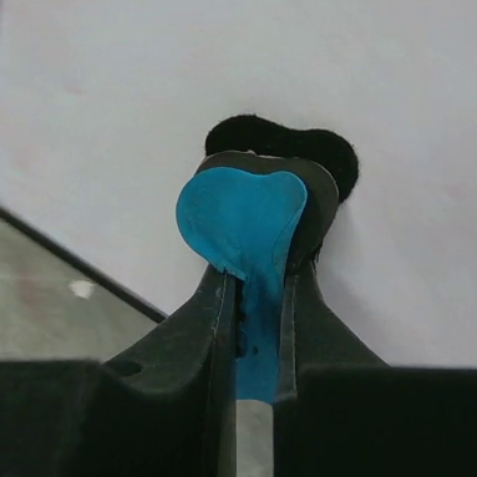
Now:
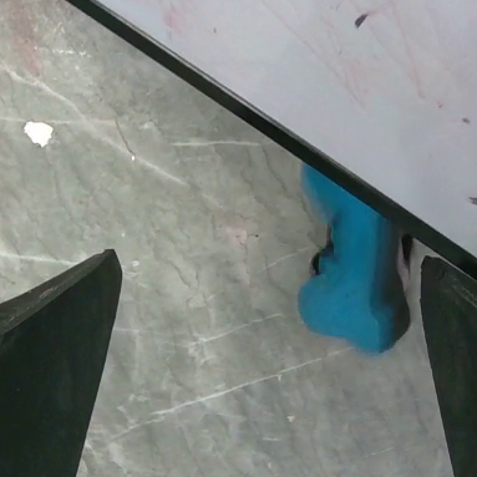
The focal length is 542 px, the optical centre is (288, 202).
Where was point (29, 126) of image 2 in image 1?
[73, 283]
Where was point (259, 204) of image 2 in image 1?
hidden
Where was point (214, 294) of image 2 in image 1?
hidden
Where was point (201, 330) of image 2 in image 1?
hidden
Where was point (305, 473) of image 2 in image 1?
out of view
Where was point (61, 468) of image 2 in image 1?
on the gripper
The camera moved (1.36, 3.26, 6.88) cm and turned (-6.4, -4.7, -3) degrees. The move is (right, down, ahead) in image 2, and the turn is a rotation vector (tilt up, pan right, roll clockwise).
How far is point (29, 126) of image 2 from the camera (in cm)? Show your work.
Match in image 1: (73, 283)
Lens distortion: small
With the camera's turn undone = (73, 283) rotated by (6.4, 4.7, 3) degrees = (122, 211)
Shift in x = 122 - 29 = 93 px
Pixels from centre = 122 - 288 = -166 px
Depth = (focal length * move right - pixels from centre * move ahead) / shift = (542 * 1.36 - (-166) * 6.88) / 93 = (737.12 - (-1142.08)) / 93 = 1879.2 / 93 = 20.2 cm
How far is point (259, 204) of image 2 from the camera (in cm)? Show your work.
Match in image 1: hidden, so can't triangulate
Depth by eye: about 20.1 cm
